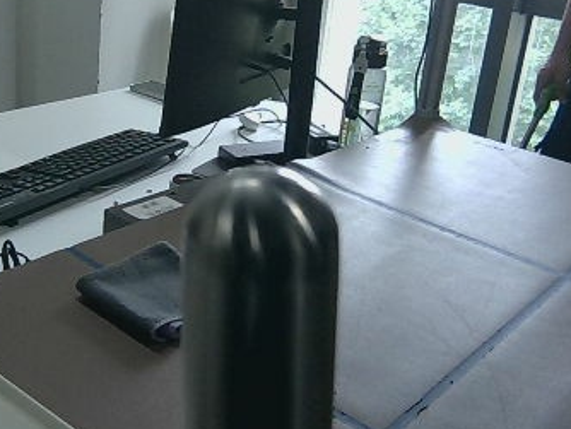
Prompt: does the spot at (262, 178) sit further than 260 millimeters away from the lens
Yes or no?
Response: No.

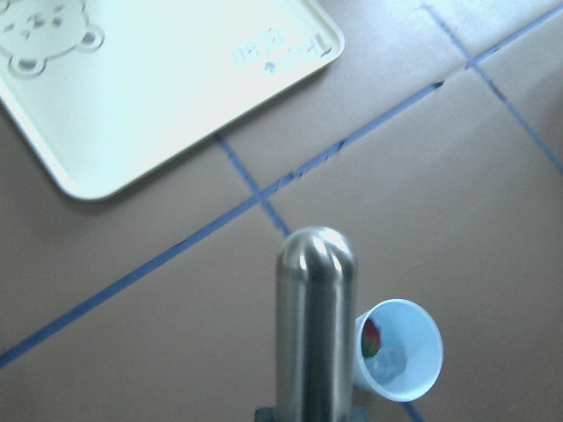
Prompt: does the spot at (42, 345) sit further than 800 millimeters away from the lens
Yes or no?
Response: No.

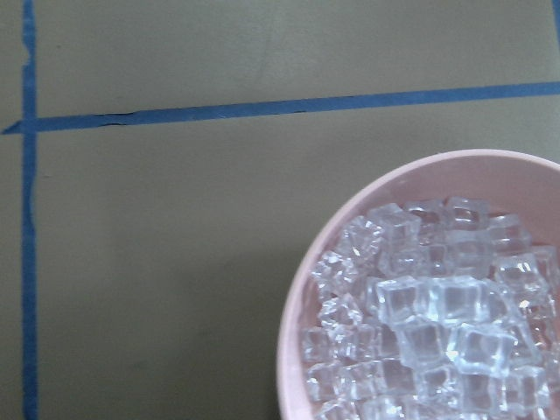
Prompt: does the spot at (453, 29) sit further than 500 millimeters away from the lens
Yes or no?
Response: No.

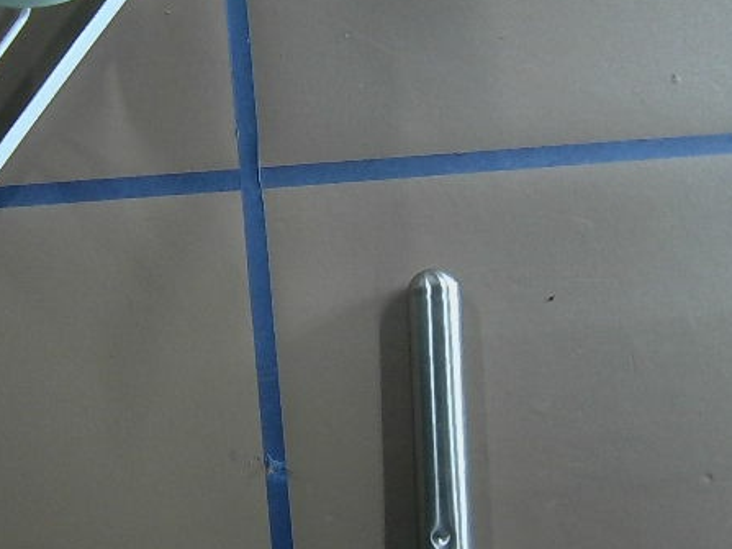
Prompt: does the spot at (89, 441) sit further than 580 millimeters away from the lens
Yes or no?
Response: No.

